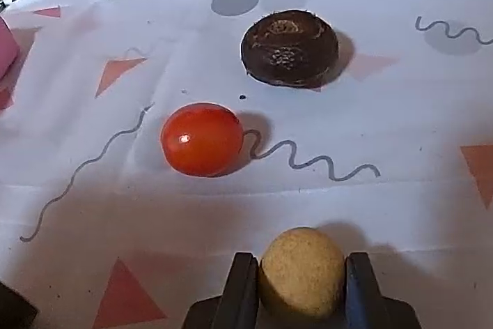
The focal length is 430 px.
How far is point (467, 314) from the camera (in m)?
0.11
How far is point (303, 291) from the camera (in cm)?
10.5
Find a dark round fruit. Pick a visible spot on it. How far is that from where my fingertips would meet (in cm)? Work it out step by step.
Where the fingertips would meet: pixel (303, 268), depth ≈ 12.9 cm
Dark round fruit: pixel (292, 46), depth ≈ 17.9 cm
Ahead = object depth - fingertip depth = 17.9 - 12.9 = 5.0 cm
Right of the fingertips ≈ -0.4 cm
Down from the fingertips ≈ -8.1 cm
Distance = √(ahead² + right² + down²) = √(5.0² + (-0.4)² + (-8.1)²) = 9.5 cm
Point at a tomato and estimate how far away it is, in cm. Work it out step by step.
Pixel: (202, 137)
Edge pixels: (160, 139), (241, 139)
Size in pixels = 241 - 160 = 81 px
Real size ≈ 3.0 cm
Distance = focal length · real size / size in pixels = 430 · 3.0 / 81 = 15.9 cm
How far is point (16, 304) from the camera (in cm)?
9.8
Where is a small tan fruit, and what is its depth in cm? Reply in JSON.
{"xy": [303, 263], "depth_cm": 10.9}
